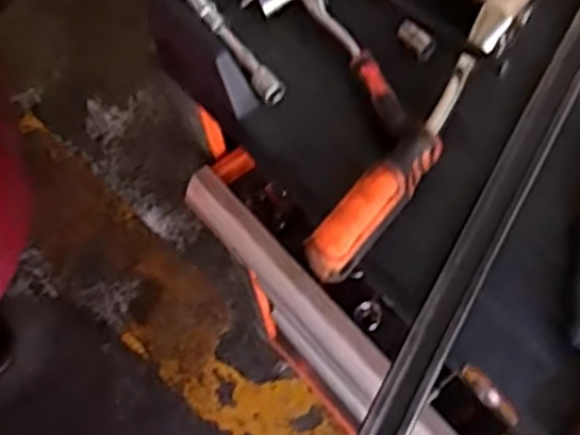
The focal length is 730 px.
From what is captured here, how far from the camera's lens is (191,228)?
1401 mm

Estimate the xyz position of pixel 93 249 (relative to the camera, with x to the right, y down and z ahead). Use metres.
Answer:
(-0.373, 0.065, 1.407)

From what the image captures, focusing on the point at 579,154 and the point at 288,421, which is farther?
the point at 288,421

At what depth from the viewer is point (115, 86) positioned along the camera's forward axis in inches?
62.32

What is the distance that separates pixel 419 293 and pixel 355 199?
0.226 feet

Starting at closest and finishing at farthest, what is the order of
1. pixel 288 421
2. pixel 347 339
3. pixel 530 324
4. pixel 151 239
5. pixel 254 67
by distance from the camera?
1. pixel 530 324
2. pixel 254 67
3. pixel 347 339
4. pixel 288 421
5. pixel 151 239

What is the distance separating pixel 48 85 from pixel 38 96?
0.104ft

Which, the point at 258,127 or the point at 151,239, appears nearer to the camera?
the point at 258,127

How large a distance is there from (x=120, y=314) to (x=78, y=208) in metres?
0.237

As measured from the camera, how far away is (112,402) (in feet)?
4.186

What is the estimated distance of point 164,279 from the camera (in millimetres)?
1373

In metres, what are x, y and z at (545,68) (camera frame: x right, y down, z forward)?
(0.171, -0.099, 0.491)

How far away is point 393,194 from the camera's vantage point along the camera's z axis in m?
0.432

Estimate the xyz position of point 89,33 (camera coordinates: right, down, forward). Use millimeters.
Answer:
(-431, -393, 1659)

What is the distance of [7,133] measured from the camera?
1.093 m

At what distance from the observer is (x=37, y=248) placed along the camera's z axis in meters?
1.407

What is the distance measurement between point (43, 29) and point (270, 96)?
130.2 centimetres

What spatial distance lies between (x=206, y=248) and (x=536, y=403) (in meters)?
1.028

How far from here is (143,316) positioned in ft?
4.404

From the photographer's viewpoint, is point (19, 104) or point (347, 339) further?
point (19, 104)

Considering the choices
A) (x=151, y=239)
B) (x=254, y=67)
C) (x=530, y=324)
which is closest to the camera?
(x=530, y=324)

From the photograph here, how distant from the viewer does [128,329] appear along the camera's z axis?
4.366 feet

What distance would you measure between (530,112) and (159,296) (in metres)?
0.992
